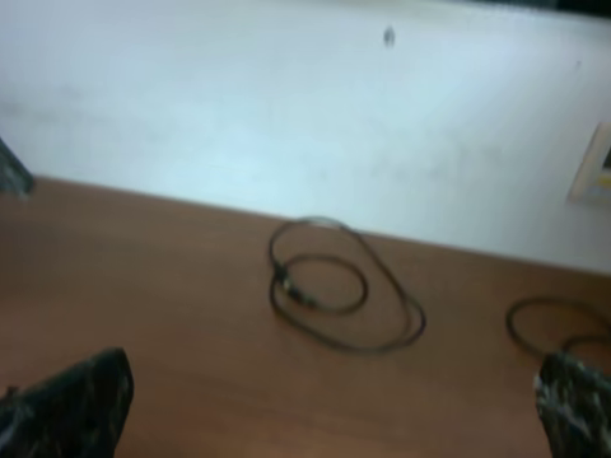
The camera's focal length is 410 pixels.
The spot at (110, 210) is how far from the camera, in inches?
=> I'd estimate 29.1 in.
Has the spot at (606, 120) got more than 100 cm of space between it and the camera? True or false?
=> false
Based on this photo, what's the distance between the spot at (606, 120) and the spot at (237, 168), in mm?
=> It's about 594 mm.
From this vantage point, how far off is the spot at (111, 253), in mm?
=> Around 633 mm.
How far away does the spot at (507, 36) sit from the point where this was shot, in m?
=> The depth is 0.561 m.
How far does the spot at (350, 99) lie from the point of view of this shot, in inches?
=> Close to 25.4 in.
